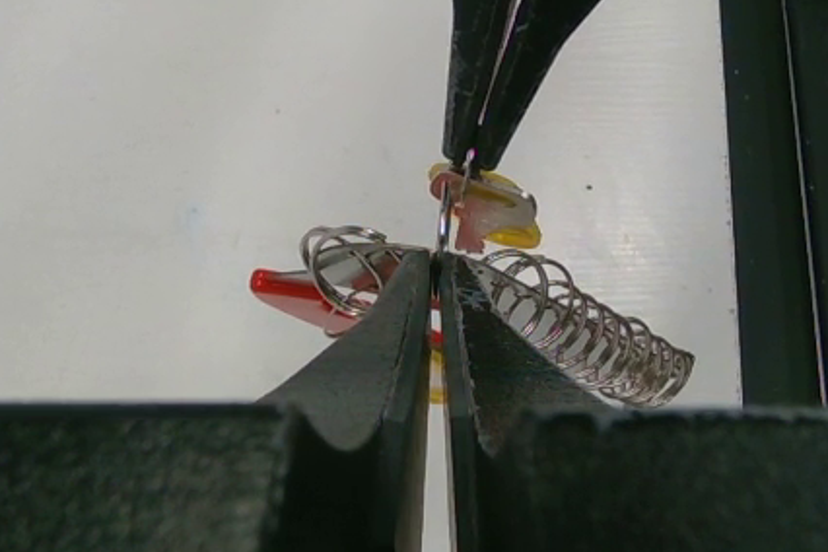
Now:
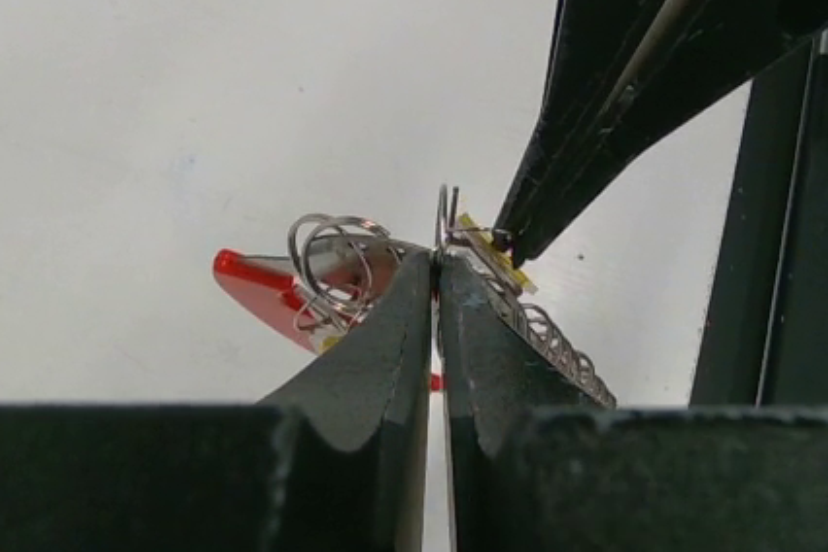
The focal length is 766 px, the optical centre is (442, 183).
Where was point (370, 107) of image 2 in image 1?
[347, 107]
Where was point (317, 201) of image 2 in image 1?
[319, 214]
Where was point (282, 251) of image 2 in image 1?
[303, 266]
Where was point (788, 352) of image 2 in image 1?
[826, 218]
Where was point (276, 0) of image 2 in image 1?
[234, 35]
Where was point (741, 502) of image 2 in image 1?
on the gripper
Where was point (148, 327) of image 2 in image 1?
[195, 378]
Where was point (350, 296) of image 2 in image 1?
moved
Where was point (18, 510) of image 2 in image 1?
on the gripper
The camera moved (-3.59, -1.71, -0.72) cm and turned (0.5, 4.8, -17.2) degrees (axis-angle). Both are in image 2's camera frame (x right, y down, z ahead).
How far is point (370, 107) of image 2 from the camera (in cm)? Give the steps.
Match in image 1: (347, 107)
Lens distortion: small
With the camera's turn undone = (347, 107) rotated by (-0.5, -4.8, 17.2) degrees = (308, 78)
Shift in x = 308 - 370 = -62 px
Pixels from centre = 308 - 442 = -134 px
Depth = (focal length * move right - pixels from centre * move ahead) / shift = (766 * (-3.59) - (-134) * (-0.72)) / (-62) = (-2749.94 - 96.48) / (-62) = -2846.42 / (-62) = 45.9 cm
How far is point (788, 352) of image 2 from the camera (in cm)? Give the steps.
Match in image 1: (826, 218)
Lens distortion: small
With the camera's turn undone = (826, 218) rotated by (-0.5, -4.8, 17.2) degrees = (723, 322)
Shift in x = 723 - 788 = -65 px
Pixels from centre = 723 - 442 = 281 px
Depth = (focal length * move right - pixels from centre * move ahead) / shift = (766 * (-3.59) - 281 * (-0.72)) / (-65) = (-2749.94 - (-202.32)) / (-65) = -2547.62 / (-65) = 39.2 cm
